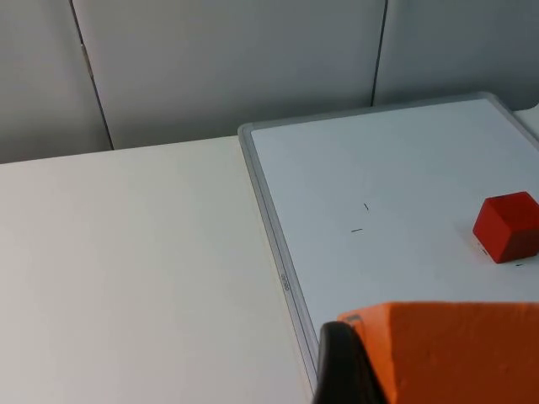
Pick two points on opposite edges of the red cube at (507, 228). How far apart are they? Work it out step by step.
Real size ~ 6.8 cm
Edge pixels: (501, 195), (513, 260)
Size in the image = sqrt((513 - 501)**2 + (260 - 195)**2) = 66 px
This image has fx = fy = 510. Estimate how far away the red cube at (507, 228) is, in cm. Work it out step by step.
Distance = focal length * real size / size in the image = 510 * 6.8 / 66 = 52.5 cm
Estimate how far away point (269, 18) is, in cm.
67.8
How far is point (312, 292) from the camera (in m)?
0.52
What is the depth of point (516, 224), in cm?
51.3
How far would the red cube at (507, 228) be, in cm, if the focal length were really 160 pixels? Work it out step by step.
Distance = focal length * real size / size in the image = 160 * 6.8 / 66 = 16.5 cm
